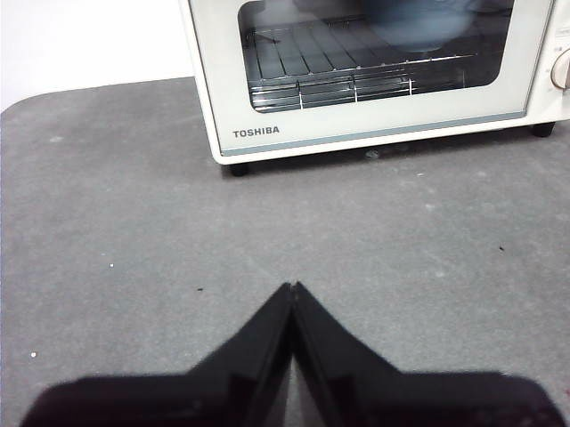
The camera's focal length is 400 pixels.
**How much do the fingers need to go left or right to get in line with the oven at 374,72? Use inches.**
2.8in to the right

**Measure how far the bowl at 419,21 sits above or below the gripper's centerline in the wrist view. Use inches.**
4.0in up

**Tell me whether the hand should shift up or down, as the wrist camera sees it, to point at the oven at 374,72.**
Up

